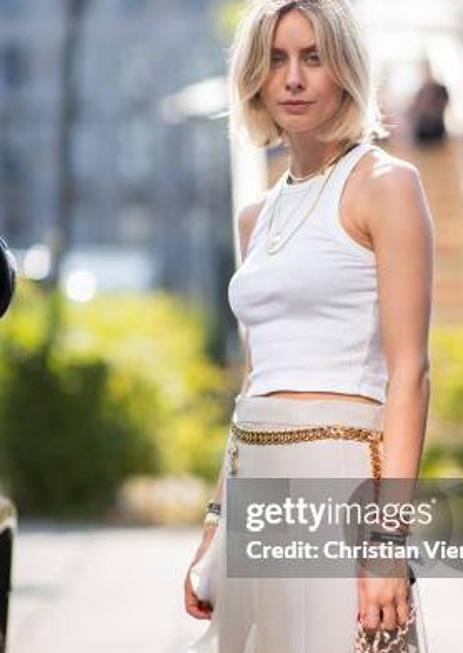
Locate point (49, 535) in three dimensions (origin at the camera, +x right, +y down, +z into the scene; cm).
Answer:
(-130, 148, 1451)

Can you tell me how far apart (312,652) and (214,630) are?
332 mm

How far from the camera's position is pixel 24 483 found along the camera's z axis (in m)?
16.2

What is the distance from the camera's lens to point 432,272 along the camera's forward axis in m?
3.66

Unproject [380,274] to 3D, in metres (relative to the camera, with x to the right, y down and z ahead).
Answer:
(0.26, -0.09, 3.60)

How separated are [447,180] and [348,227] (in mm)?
19945

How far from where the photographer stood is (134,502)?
16067mm

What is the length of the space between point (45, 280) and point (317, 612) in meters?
17.1

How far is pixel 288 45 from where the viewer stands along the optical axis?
3.79 meters

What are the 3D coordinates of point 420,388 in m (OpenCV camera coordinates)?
(0.33, 0.11, 3.56)

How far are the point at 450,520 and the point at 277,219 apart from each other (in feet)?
2.19

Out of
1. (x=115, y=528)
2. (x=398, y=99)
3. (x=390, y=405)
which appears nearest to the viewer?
(x=390, y=405)

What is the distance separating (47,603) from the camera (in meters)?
10.7

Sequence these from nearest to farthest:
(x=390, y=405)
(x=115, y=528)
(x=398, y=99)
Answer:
(x=390, y=405) → (x=115, y=528) → (x=398, y=99)

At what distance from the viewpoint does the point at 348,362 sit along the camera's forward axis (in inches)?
144

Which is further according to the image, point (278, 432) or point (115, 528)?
point (115, 528)

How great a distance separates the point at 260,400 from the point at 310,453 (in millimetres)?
150

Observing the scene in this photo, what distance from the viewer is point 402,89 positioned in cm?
2516

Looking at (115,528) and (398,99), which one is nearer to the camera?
(115,528)

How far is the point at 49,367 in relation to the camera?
1641 centimetres

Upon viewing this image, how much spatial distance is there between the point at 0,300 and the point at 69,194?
19.4 meters

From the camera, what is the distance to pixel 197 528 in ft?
50.5

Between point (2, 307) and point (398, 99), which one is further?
point (398, 99)
